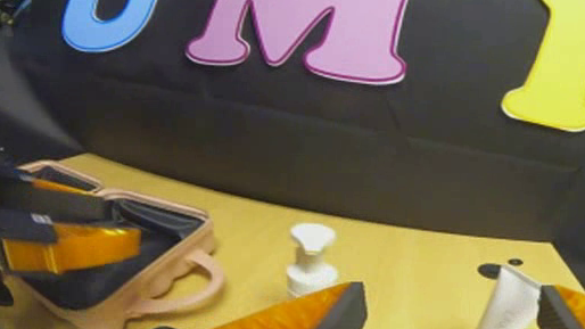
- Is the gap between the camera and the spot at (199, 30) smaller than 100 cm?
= yes
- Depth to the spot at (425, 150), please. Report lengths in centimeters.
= 51.9
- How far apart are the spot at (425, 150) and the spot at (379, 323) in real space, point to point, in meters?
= 0.314
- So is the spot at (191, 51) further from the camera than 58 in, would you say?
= no
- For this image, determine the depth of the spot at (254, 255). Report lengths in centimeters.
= 50.6
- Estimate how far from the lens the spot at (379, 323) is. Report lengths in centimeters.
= 35.5
